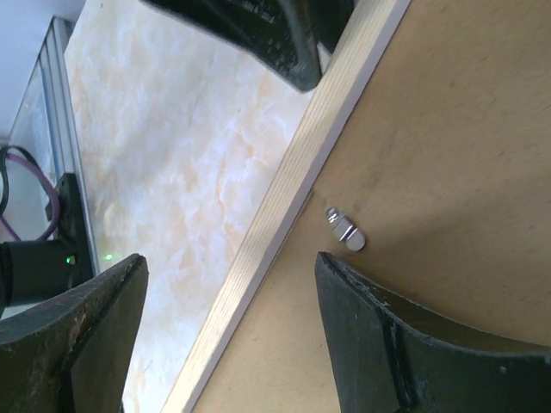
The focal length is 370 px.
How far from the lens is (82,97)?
1.225 feet

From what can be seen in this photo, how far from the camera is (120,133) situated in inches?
12.27

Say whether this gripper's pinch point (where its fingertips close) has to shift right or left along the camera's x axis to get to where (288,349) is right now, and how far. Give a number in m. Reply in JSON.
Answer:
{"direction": "right", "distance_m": 0.023}

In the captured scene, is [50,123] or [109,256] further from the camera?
[50,123]

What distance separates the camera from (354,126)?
14.6cm

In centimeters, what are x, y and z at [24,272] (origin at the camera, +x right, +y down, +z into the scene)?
(-22.6, 5.9, 31.4)

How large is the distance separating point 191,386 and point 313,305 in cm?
9.8

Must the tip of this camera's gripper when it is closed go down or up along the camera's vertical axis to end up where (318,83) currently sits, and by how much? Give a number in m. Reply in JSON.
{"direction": "up", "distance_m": 0.070}

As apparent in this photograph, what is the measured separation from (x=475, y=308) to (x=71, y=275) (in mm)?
342

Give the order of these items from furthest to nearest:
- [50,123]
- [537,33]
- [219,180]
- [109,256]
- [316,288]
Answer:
[50,123] → [109,256] → [219,180] → [316,288] → [537,33]

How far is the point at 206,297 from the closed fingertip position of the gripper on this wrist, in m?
0.09

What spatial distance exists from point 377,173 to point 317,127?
0.03 m

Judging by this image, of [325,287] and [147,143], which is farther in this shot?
[147,143]

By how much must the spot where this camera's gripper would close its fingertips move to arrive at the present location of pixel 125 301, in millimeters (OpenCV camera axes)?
(-30, 9, -34)

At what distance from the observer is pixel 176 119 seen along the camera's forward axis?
0.25 m

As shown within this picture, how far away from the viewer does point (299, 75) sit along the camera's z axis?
14.5 cm

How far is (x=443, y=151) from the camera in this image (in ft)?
0.41

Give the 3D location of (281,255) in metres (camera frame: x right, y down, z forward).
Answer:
(0.002, 0.022, 0.172)

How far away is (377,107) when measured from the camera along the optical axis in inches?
5.50

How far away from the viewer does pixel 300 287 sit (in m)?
0.16

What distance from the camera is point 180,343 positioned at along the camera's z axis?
0.807 ft

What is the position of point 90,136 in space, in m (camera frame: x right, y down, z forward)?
(-0.185, -0.070, 0.356)

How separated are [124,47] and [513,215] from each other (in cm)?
31.0

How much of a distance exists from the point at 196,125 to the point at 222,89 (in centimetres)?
3.1

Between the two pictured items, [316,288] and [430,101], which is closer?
[430,101]

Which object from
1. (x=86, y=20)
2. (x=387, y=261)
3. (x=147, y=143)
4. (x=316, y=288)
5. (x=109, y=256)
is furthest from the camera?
(x=86, y=20)

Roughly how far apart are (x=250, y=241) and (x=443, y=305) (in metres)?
0.08
